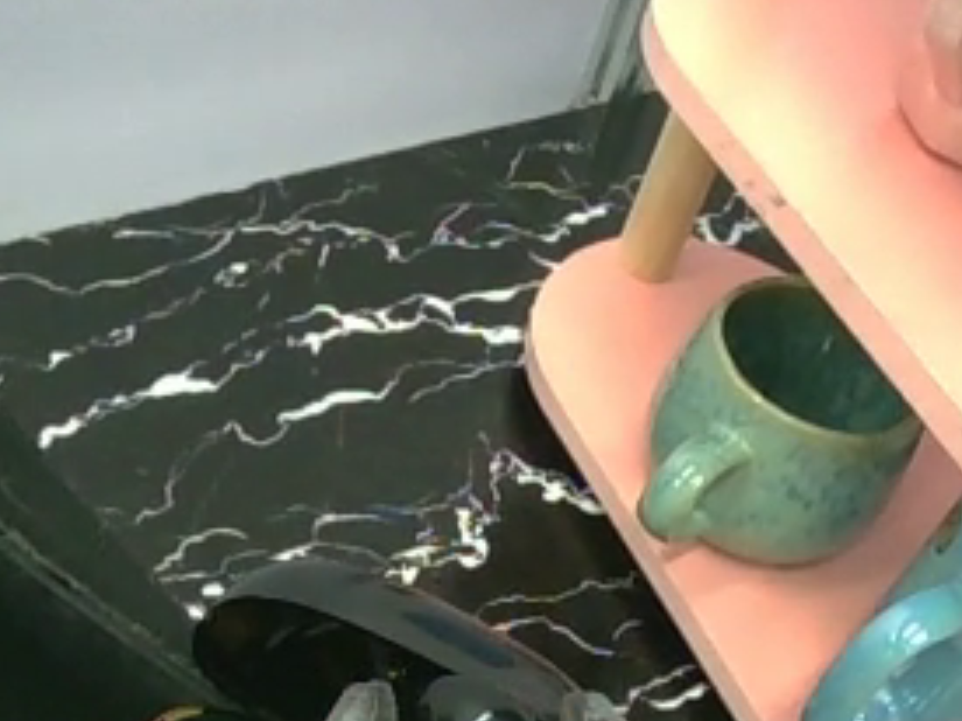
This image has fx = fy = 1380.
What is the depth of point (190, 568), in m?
0.54
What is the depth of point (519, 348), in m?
0.67
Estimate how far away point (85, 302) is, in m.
0.62
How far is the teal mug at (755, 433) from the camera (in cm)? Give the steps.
Actual size ≈ 9.9 cm
Endpoints: (680, 359), (856, 534)
Size in the image = sqrt((856 - 680)^2 + (534 - 359)^2) = 248 px
Distance from the camera = focal length * actual size / size in the image = 1380 * 9.9 / 248 = 55.1 cm
